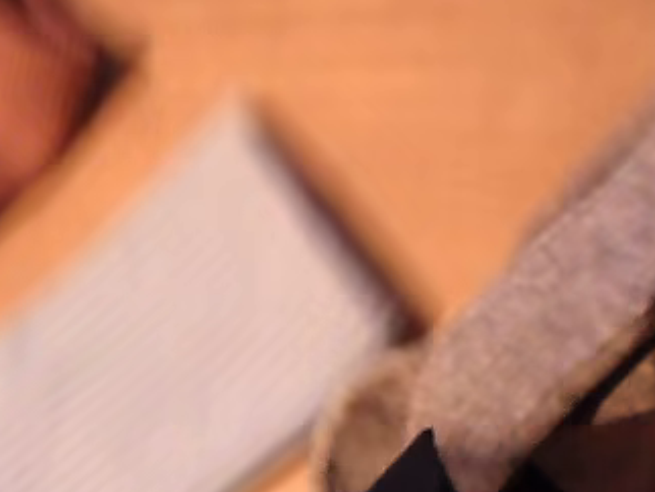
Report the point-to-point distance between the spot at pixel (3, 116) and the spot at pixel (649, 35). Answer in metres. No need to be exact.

0.15 m

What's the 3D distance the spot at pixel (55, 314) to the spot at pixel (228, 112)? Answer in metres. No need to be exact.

0.06 m

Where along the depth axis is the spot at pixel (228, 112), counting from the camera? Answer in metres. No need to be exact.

0.23 m

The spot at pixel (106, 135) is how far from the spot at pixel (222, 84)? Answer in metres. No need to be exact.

0.03 m

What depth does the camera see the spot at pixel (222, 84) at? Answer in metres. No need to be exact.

0.23 m

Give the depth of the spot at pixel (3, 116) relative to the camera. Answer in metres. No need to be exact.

0.23 m

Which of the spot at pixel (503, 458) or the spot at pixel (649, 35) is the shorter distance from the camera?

the spot at pixel (503, 458)

